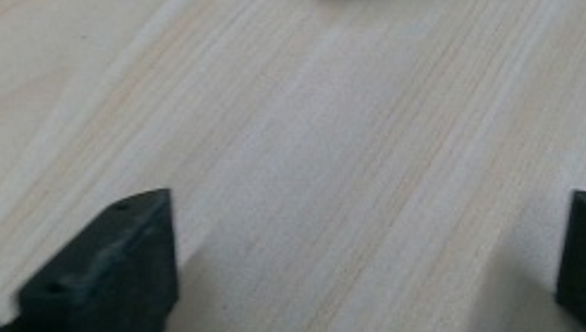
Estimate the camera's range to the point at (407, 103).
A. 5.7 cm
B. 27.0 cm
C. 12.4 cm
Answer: C.
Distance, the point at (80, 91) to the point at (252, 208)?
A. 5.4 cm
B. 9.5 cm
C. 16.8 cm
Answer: A.
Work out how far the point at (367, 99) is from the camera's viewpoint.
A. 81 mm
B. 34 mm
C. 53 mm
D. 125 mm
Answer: D.
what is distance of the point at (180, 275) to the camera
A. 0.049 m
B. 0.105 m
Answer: B.
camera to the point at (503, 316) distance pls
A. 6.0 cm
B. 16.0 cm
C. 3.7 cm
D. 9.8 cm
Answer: D.
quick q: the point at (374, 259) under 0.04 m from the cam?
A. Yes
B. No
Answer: B.
